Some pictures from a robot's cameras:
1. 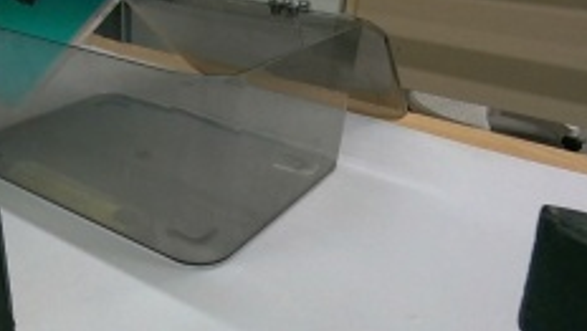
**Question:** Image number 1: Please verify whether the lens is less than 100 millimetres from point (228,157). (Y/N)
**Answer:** N

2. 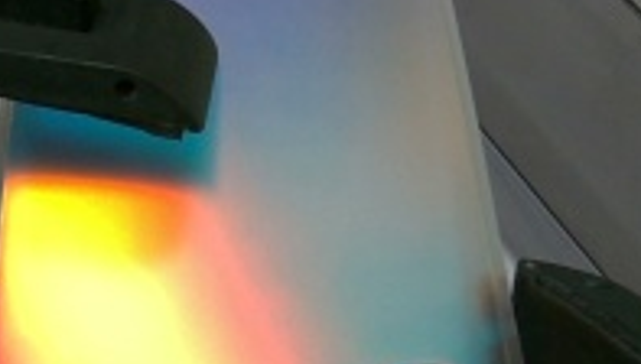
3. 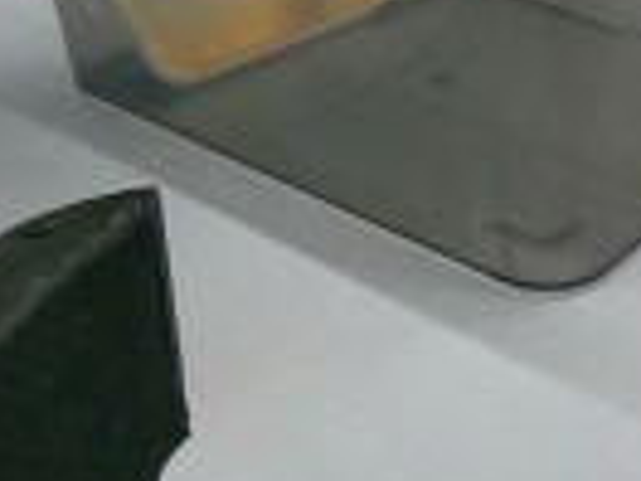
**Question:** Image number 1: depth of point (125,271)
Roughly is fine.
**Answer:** 258 millimetres

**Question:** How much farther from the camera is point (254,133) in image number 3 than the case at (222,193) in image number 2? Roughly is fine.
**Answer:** 231 millimetres

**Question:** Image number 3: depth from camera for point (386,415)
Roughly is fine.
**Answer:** 241 millimetres

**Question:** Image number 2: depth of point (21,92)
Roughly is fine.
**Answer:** 96 millimetres

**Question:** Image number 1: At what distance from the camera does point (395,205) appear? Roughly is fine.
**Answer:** 346 millimetres

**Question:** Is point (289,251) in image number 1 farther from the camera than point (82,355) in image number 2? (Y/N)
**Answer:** Y

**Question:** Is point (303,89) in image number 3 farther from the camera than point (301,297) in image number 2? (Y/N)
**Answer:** Y

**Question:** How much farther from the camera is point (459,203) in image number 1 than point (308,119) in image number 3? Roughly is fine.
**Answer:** 55 millimetres

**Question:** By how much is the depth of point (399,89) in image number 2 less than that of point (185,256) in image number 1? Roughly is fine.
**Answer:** 157 millimetres

